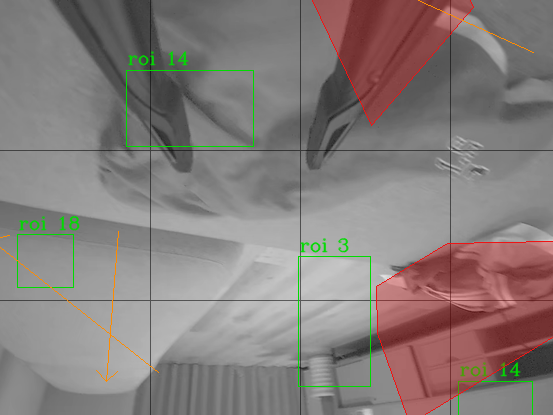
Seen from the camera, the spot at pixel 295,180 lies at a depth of 0.166 m.
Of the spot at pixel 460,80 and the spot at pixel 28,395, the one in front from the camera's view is the spot at pixel 460,80.
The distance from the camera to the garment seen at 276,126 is 0.154 m.
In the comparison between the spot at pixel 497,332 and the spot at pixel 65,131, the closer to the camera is the spot at pixel 65,131.
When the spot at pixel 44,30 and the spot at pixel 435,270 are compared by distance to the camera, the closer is the spot at pixel 44,30.
